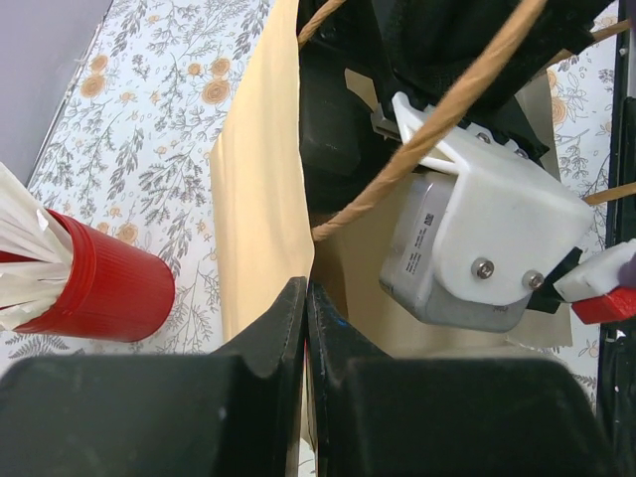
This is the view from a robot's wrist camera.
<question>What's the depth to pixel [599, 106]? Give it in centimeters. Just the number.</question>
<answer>41.6</answer>
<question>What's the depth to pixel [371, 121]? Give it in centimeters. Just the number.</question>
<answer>15.1</answer>
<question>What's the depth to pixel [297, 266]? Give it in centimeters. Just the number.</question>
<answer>14.7</answer>
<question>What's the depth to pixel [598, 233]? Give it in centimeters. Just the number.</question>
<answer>38.0</answer>
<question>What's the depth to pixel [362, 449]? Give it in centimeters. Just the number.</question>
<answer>2.9</answer>
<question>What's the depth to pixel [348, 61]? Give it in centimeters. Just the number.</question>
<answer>15.7</answer>
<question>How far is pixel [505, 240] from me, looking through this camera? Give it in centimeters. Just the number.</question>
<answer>10.1</answer>
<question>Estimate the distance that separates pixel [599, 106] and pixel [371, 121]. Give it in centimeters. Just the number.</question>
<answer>40.5</answer>
